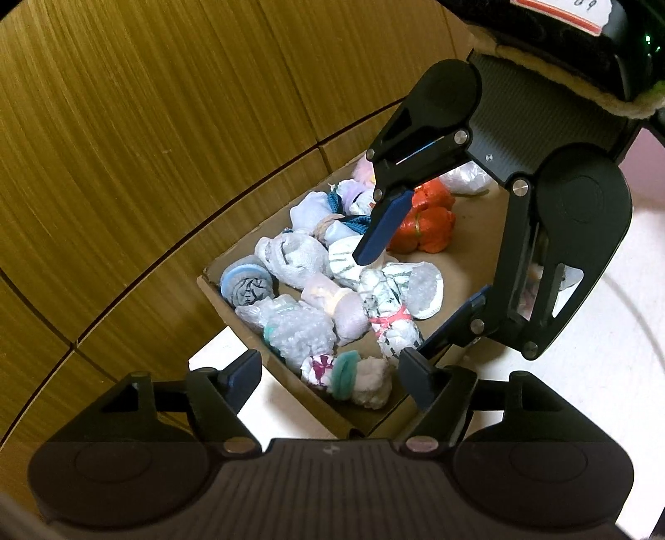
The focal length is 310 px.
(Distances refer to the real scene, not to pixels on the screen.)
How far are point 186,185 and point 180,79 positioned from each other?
9.7 centimetres

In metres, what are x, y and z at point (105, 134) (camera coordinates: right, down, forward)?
(-0.182, -0.109, 0.181)

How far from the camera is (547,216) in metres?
0.083

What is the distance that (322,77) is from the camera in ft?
0.918

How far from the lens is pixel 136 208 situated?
224 mm

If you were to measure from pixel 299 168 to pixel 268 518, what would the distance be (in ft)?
1.032

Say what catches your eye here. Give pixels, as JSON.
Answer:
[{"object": "cardboard box", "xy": [232, 307]}]

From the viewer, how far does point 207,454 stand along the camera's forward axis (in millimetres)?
50

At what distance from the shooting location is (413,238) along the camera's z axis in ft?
0.812

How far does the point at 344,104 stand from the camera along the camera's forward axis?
0.310 meters

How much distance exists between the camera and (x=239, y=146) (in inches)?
10.32

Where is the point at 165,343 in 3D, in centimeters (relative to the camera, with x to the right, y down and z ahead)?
(-17.4, 8.1, 28.6)

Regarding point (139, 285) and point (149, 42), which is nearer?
point (149, 42)

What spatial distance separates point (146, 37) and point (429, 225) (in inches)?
11.59

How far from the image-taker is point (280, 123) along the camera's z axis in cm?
27.6

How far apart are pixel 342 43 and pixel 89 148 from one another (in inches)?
10.96
